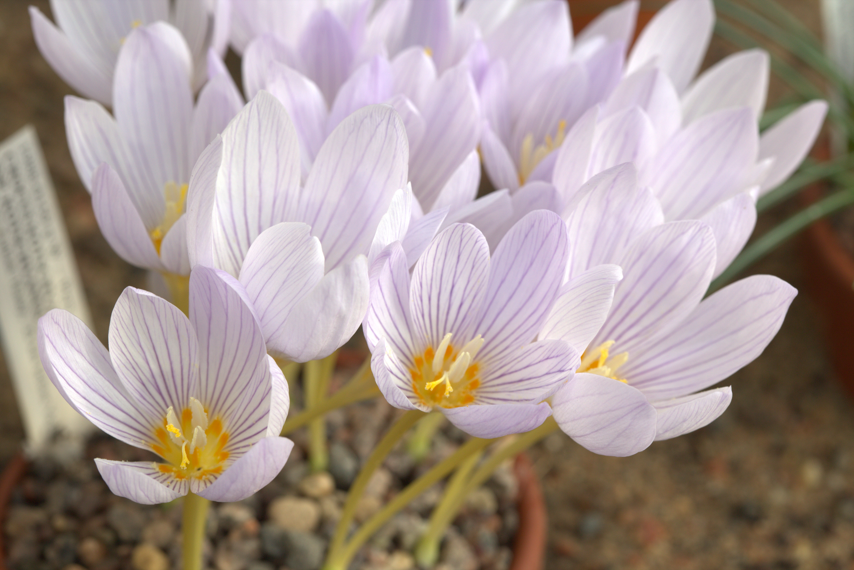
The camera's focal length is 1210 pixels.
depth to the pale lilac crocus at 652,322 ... 19.9 centimetres
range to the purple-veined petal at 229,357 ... 18.5 centimetres
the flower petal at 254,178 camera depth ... 19.4 centimetres
